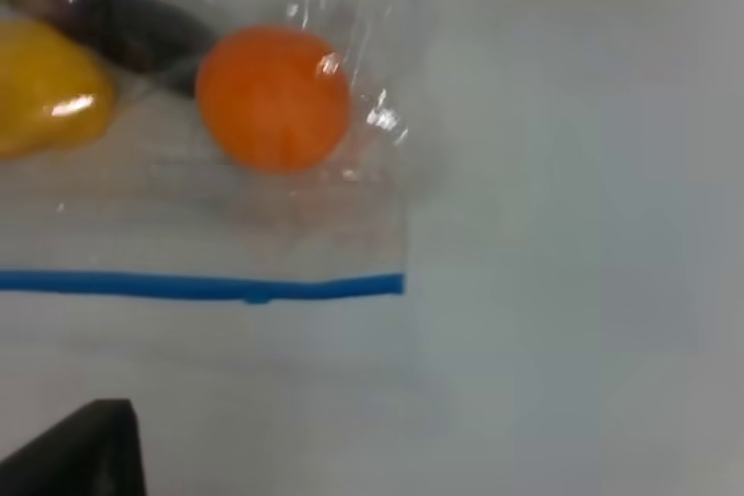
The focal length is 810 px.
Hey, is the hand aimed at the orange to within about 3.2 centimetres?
No
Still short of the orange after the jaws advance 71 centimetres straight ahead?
No
